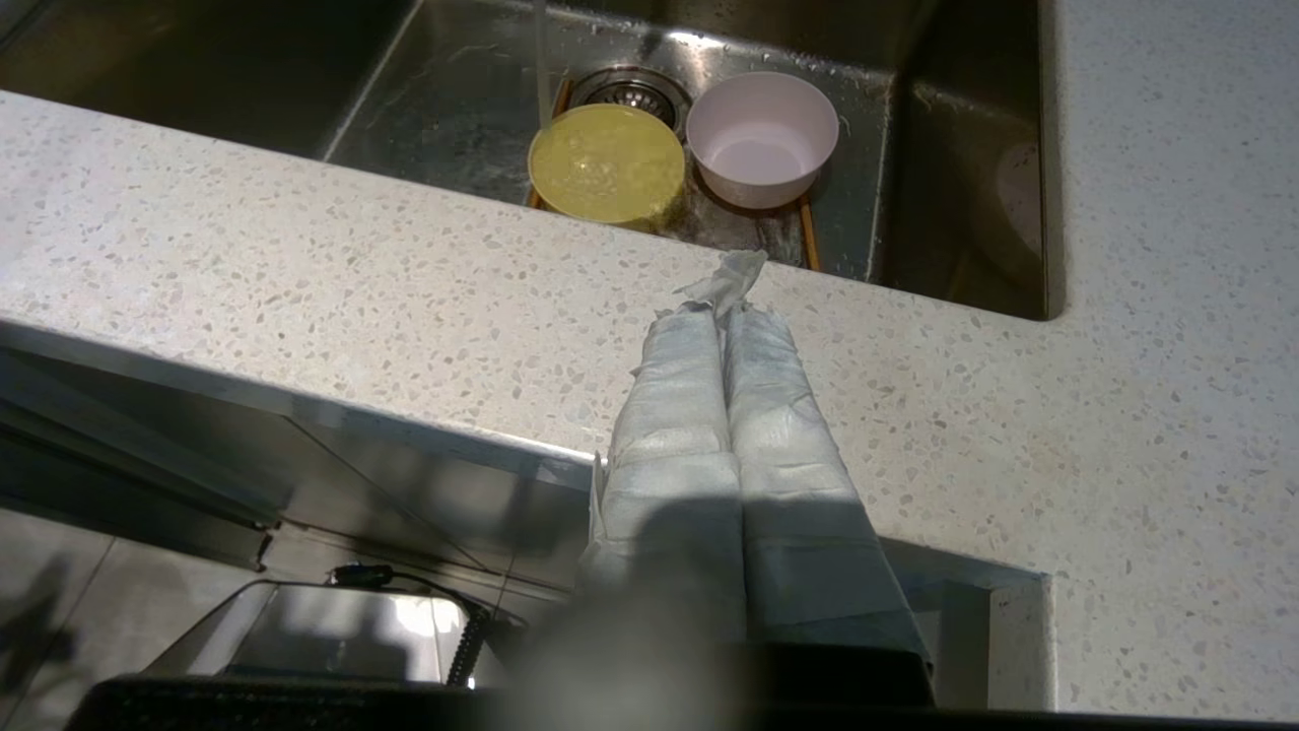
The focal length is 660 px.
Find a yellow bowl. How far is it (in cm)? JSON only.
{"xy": [606, 158], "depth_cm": 50.6}
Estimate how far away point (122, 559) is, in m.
1.03
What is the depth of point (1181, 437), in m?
0.24
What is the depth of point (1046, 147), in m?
0.31
